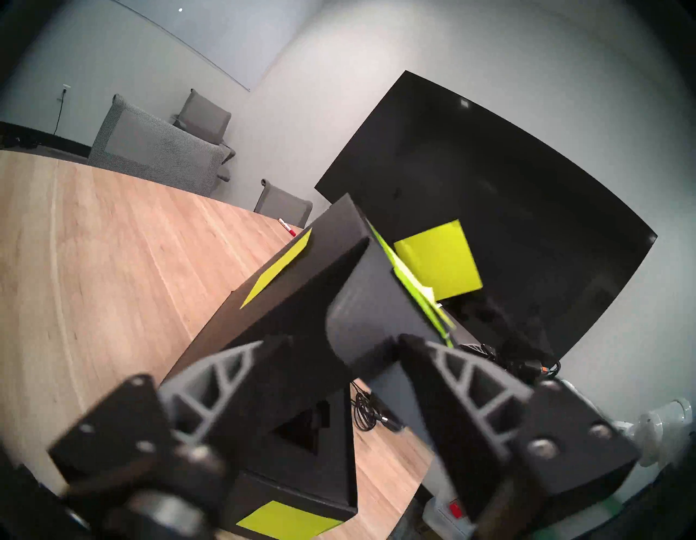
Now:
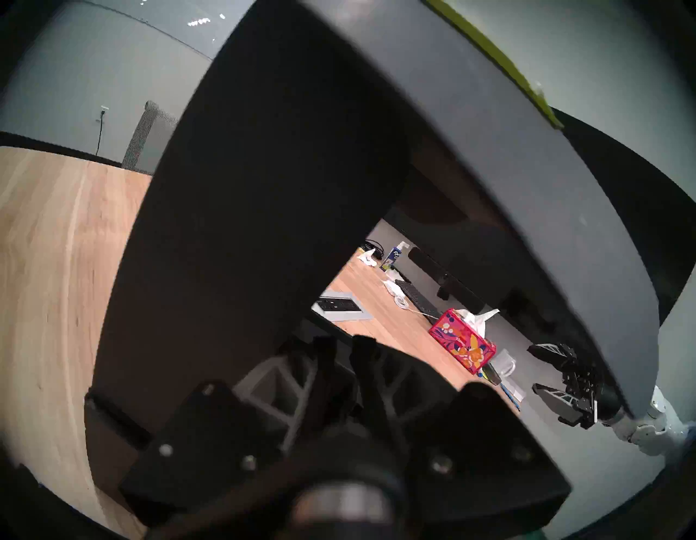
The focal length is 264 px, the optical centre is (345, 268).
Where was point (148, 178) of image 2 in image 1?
[115, 175]
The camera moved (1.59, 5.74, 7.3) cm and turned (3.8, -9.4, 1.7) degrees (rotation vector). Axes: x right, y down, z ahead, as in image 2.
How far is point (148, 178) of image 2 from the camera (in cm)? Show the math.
Match in image 1: (115, 175)
Lens distortion: too large to triangulate
Depth ≈ 67.6 cm
